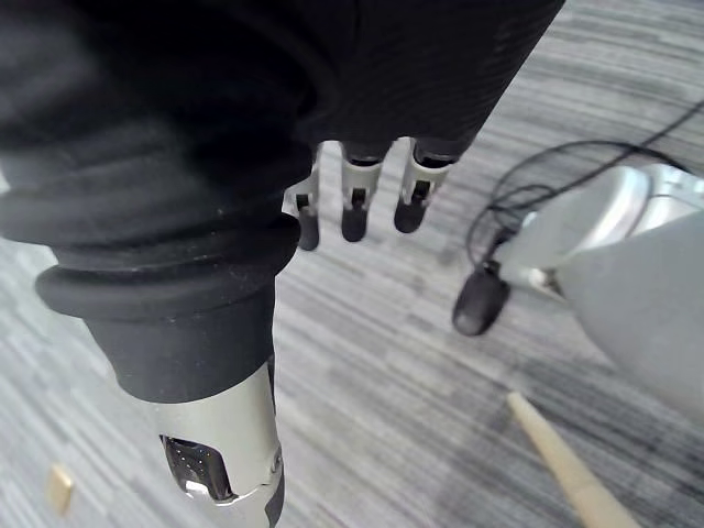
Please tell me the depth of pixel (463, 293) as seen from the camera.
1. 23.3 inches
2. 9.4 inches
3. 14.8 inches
1.
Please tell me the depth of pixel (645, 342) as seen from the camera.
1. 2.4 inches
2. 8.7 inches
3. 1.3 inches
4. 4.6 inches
2.
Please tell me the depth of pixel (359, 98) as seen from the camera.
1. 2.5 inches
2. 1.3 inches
1.
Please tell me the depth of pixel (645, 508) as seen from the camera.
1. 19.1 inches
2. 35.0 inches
1.
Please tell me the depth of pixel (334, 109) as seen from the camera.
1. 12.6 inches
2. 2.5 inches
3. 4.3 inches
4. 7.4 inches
2.
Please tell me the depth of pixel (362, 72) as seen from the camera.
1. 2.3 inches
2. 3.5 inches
1.
